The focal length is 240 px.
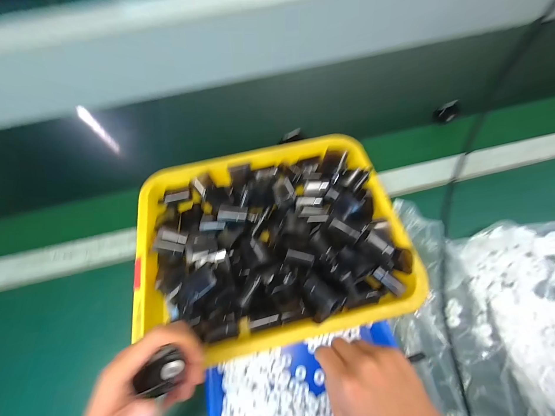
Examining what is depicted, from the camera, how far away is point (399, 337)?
33.4cm

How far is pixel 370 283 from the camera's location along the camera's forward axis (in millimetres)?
311

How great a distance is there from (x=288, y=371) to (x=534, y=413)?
0.305 m

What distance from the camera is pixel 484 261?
0.369m

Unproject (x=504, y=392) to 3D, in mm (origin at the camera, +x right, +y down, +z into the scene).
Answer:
(284, 230, 295)

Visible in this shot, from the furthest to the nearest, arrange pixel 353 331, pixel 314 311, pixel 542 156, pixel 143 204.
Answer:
1. pixel 542 156
2. pixel 143 204
3. pixel 353 331
4. pixel 314 311

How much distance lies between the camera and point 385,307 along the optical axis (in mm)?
302

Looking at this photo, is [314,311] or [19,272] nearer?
[314,311]

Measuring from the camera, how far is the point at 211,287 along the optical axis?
268mm

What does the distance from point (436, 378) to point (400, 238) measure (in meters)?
0.182

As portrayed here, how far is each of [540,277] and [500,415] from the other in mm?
206

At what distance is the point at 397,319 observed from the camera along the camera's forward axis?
346 millimetres

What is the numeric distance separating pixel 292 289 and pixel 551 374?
1.159 ft

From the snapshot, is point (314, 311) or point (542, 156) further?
point (542, 156)

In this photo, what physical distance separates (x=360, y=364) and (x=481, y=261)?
0.285 metres

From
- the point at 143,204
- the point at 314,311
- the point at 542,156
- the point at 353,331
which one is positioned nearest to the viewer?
the point at 314,311

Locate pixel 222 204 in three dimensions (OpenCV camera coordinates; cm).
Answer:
(-8.3, -0.5, 35.8)

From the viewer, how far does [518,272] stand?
0.356 metres

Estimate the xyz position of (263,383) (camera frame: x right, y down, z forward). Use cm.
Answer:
(-1.9, 23.1, 31.1)

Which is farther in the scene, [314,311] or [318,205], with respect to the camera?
[318,205]

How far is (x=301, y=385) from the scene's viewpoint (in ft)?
1.015

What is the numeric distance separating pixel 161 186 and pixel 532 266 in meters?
0.601

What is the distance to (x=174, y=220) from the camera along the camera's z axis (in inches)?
14.60
